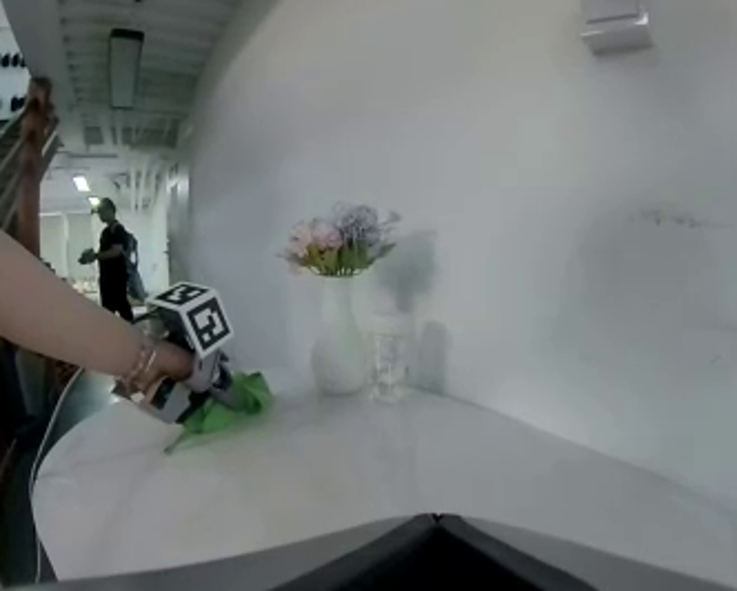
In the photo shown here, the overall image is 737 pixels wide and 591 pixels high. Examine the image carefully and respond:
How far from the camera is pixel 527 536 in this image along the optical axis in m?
0.227

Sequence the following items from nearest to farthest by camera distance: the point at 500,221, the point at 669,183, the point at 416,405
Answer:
the point at 669,183 → the point at 500,221 → the point at 416,405

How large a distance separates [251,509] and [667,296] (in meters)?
0.515

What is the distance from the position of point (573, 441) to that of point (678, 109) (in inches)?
17.86

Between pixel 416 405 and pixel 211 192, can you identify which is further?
pixel 211 192

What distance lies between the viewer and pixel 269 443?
1.393ft

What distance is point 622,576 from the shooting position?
0.156 meters

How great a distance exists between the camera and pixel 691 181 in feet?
0.874

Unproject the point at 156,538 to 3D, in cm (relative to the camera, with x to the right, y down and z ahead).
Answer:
(-21.5, 21.7, 25.1)

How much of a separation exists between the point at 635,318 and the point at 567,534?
0.264 meters

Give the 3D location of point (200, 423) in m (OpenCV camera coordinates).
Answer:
(-0.239, 0.168, 0.435)

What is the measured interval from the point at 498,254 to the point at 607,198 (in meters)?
0.177

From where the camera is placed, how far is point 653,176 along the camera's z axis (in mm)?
302

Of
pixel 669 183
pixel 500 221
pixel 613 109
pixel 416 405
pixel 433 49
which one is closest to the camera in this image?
pixel 669 183

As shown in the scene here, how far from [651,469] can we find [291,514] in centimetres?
43.4

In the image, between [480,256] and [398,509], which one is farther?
[480,256]

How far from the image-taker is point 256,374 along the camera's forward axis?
0.535 m

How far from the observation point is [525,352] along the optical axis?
0.449 m

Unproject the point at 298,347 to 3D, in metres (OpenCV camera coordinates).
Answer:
(-0.226, 0.162, 1.072)

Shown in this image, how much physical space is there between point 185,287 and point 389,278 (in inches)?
15.32

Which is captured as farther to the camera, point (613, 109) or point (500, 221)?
point (500, 221)

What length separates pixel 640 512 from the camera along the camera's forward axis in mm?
229

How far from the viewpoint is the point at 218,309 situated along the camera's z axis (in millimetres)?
428
